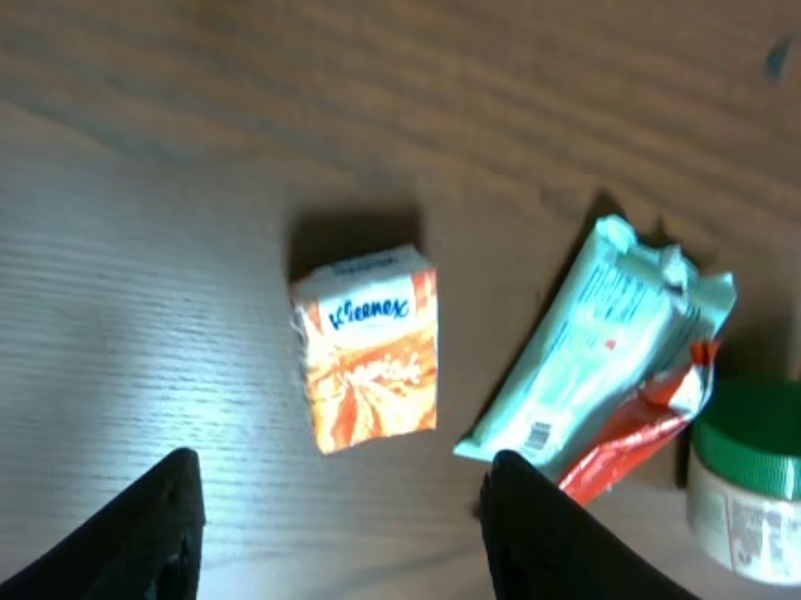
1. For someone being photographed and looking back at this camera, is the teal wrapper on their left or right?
left
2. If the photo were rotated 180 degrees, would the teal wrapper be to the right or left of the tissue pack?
left
